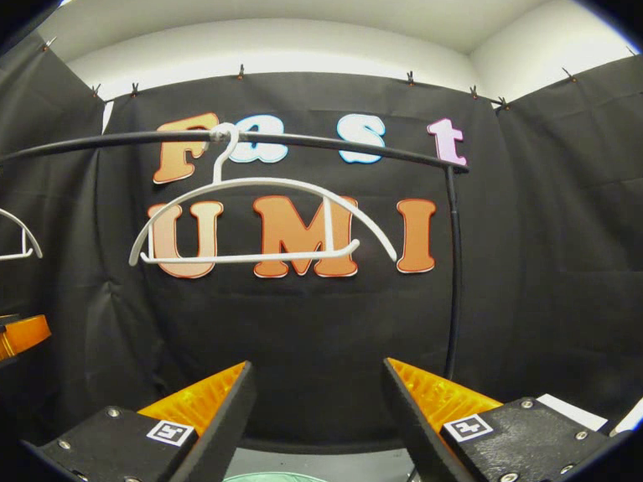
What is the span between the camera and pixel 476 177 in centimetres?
109.2

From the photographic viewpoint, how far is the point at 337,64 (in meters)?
1.411

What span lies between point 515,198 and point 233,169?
1.374 meters

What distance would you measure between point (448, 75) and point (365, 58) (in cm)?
71.8

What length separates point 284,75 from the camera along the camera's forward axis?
1.023 meters

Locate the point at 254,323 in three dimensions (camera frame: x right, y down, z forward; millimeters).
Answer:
(-240, 340, 900)

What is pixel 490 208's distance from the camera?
108.7 cm

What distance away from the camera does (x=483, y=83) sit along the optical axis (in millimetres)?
1622

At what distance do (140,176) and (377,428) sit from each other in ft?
5.180

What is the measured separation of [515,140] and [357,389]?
5.306 ft

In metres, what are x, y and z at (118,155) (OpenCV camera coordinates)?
(-0.879, -0.429, 0.859)

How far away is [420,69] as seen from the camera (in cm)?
152.4

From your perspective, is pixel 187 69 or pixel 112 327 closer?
pixel 112 327

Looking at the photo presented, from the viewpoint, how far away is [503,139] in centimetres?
114.0

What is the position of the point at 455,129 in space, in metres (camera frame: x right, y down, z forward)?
(0.677, -0.635, 1.114)

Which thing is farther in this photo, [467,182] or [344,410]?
[467,182]

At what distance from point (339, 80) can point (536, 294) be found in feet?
4.910

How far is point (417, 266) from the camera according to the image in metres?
0.983

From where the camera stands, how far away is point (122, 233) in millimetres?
883

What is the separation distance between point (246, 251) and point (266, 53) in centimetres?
148.4
